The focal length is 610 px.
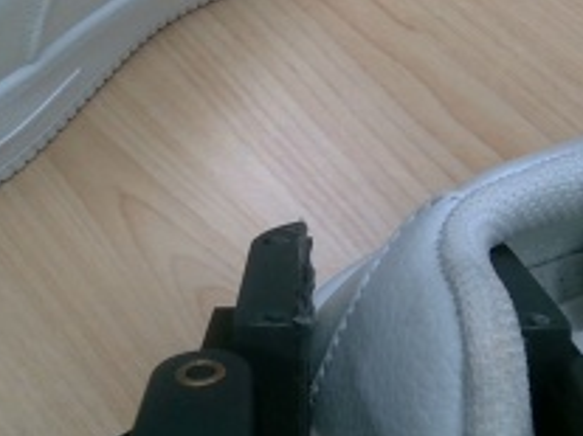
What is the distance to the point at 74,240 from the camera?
215 millimetres

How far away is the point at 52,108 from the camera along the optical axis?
219mm

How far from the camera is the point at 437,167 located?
0.219 metres

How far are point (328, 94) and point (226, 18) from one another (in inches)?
2.14

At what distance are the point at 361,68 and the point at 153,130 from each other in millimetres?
82

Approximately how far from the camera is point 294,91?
235 mm

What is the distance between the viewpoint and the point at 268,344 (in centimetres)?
8.1

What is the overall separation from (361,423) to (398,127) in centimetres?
16.0

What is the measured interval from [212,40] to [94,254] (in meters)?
0.096

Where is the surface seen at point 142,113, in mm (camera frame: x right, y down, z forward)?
(-55, -39, 234)

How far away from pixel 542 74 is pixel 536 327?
0.608ft

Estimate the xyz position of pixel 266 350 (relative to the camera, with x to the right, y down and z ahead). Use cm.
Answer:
(-0.3, 1.8, 8.1)

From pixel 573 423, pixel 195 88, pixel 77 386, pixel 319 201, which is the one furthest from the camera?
pixel 195 88

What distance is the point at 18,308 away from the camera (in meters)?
0.206

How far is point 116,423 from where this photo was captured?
0.189 meters

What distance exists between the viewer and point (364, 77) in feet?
0.775

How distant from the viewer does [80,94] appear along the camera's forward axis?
0.747 feet

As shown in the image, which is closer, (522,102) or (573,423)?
(573,423)

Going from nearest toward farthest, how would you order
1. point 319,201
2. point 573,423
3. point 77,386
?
point 573,423 → point 77,386 → point 319,201

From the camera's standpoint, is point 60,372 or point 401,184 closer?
point 60,372

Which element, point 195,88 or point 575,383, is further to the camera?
point 195,88

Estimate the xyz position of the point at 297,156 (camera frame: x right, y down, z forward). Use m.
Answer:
(0.002, -0.022, 0.224)

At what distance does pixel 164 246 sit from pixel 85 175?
41mm
